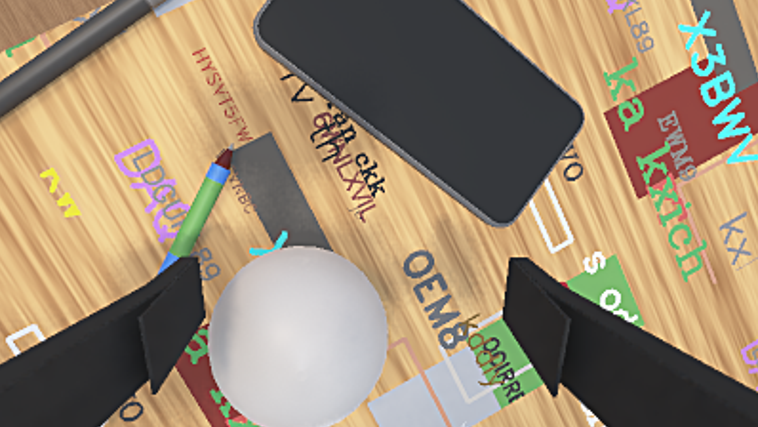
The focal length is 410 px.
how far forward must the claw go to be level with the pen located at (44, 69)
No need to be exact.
5 centimeters.
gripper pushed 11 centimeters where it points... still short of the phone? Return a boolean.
False
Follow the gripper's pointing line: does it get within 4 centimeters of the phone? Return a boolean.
False
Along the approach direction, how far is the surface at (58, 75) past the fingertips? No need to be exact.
6 centimeters.
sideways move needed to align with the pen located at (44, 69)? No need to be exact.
Left 12 centimeters.
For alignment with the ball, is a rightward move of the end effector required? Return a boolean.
False
